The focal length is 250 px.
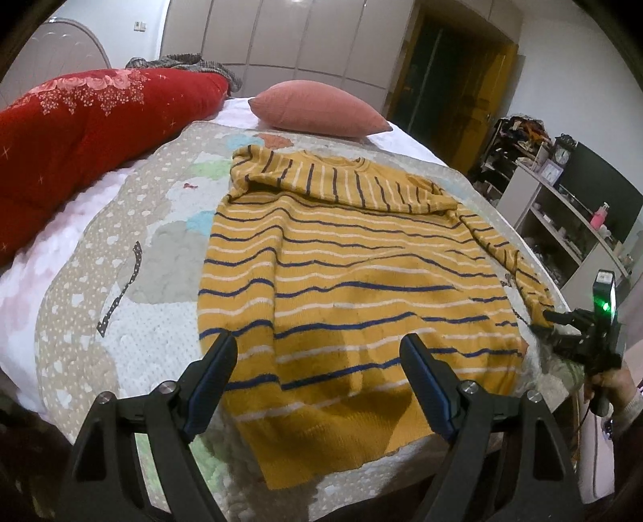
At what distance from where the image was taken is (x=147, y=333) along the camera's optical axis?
0.160 meters

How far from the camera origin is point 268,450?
0.391 ft

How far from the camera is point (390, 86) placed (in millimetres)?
1744

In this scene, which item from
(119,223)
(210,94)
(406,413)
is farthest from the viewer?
(210,94)

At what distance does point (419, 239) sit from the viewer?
1.079ft

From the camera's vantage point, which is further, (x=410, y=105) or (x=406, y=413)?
(x=410, y=105)

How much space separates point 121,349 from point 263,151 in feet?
1.200

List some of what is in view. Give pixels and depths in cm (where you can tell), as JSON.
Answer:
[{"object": "yellow sweater", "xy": [354, 281], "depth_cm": 22.3}, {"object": "pink pillow", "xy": [317, 108], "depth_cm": 58.0}, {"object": "red duvet", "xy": [80, 133]}, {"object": "patterned quilt", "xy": [160, 281], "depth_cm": 19.8}]

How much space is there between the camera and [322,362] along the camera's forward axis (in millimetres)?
167

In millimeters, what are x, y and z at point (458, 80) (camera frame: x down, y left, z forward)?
(-2391, -1790, 2072)

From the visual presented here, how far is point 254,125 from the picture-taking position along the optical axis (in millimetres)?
674

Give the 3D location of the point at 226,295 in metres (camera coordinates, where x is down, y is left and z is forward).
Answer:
(0.022, 0.075, 0.191)

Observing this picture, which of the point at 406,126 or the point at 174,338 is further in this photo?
the point at 406,126

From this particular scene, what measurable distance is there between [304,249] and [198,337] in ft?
0.467

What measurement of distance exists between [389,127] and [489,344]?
0.646 metres

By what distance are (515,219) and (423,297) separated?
71.92 inches

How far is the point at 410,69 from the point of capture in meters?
2.180

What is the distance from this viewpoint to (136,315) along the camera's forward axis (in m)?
0.166
